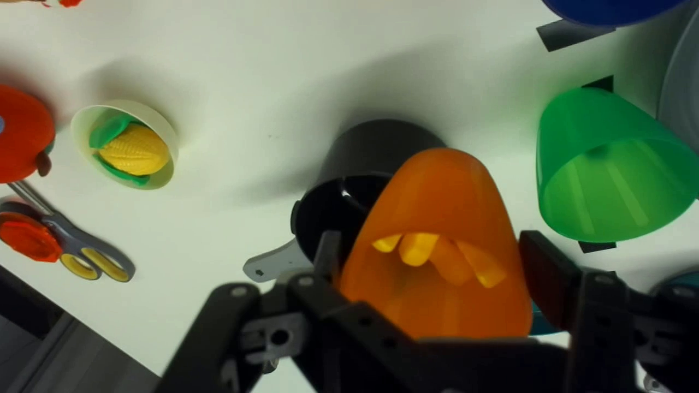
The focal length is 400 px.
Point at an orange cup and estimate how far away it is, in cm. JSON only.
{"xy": [443, 190], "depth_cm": 15.6}
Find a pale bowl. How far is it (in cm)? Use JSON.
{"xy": [83, 130], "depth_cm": 31.4}
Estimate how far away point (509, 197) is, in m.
0.338
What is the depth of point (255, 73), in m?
0.295
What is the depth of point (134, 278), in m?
0.524
